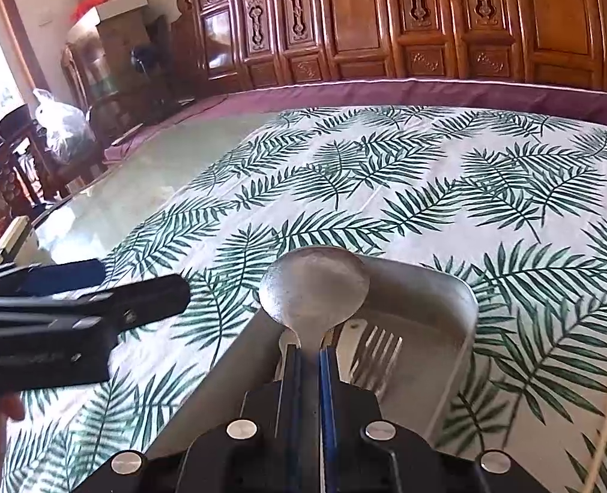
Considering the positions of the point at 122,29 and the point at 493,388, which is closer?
the point at 493,388

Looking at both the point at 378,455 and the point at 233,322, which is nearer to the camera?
the point at 378,455

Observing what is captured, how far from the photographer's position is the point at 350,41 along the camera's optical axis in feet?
3.930

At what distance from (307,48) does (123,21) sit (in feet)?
3.453

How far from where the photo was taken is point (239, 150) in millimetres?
612

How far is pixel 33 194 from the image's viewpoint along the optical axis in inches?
50.20

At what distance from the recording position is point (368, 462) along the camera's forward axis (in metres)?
0.071

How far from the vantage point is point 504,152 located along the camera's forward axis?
0.399m

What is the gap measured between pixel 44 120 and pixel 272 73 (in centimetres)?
121.1

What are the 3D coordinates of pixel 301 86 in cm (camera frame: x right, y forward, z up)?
(-1.1, 132.3, 61.5)

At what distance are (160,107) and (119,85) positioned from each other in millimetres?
253

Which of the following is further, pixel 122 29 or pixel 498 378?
pixel 122 29

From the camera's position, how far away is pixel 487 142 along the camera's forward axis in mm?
429

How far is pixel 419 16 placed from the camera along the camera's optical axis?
1.016 meters

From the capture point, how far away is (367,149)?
487 mm

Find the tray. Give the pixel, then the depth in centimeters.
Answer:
[456, 317], 21.1 centimeters

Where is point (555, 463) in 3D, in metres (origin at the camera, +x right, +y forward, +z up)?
(0.140, 0.142, -0.118)

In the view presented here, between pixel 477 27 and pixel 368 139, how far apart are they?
0.815m
